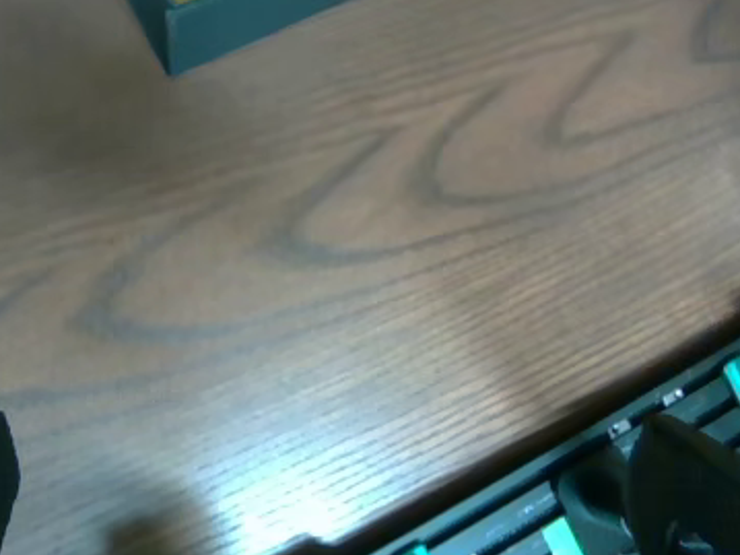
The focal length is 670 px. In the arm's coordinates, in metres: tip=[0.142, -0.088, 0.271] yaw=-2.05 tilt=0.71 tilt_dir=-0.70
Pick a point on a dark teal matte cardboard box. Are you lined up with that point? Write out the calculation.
Dark teal matte cardboard box: at (209, 25)
Where the gripper would land if lowered vertically: (216, 391)
Offset right in the image: about -0.013 m
Offset up in the image: about 0.194 m
Image right, in the arm's axes = (cos(yaw), sin(yaw)) = (cos(-2.05), sin(-2.05)) = (-0.461, -0.887)
Image up, in the arm's axes = (-sin(yaw), cos(yaw)) = (0.887, -0.461)
Move = offset right * image right + offset up * image up = -0.013 * (-0.461, -0.887) + 0.194 * (0.887, -0.461) = (0.178, -0.078) m
Goal = tip + move = (0.142, -0.088) + (0.178, -0.078) = (0.320, -0.166) m
Distance to move = sqrt(0.178^2 + (-0.078)^2) = 0.194 m
Lined up (within 0.02 m)? 0.194 >= 0.02, so no
